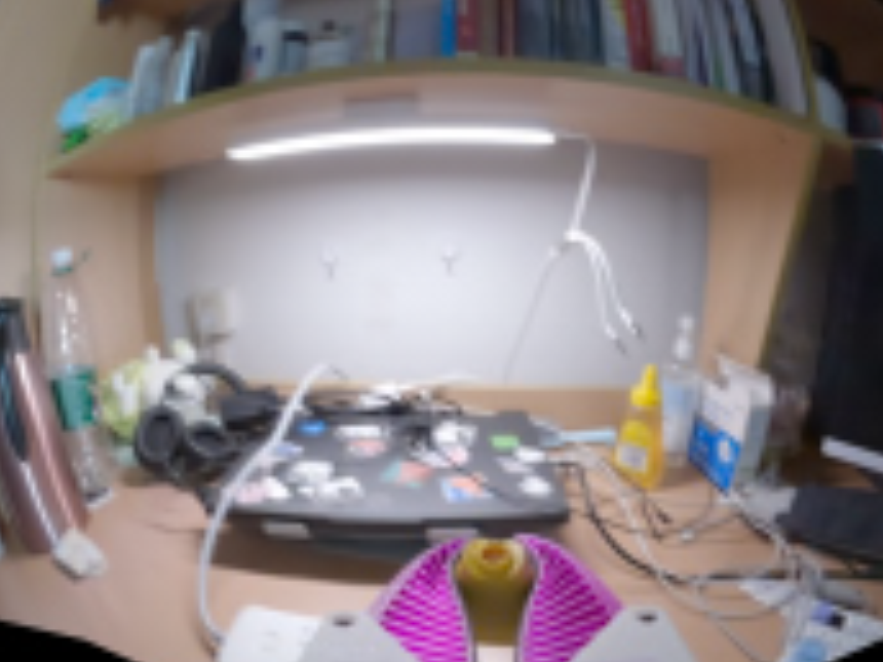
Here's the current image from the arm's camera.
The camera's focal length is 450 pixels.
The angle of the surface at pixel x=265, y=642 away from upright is 89 degrees.
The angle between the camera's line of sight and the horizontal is 12 degrees.
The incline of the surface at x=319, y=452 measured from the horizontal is 2 degrees.
